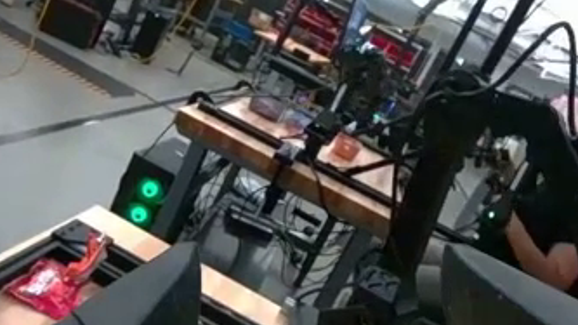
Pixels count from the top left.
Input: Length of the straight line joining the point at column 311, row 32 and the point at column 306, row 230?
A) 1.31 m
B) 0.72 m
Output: A
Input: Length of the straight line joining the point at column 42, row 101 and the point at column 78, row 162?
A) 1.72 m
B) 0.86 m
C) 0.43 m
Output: B
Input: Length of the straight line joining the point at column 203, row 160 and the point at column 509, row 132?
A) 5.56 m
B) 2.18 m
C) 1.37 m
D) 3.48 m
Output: C
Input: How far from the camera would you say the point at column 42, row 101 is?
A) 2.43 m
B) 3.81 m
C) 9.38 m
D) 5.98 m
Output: B
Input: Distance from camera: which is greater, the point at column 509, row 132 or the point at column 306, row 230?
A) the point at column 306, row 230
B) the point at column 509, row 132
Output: A
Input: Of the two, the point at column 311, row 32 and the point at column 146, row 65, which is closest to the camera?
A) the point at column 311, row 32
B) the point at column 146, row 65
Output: A
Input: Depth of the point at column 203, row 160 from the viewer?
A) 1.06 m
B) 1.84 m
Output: B
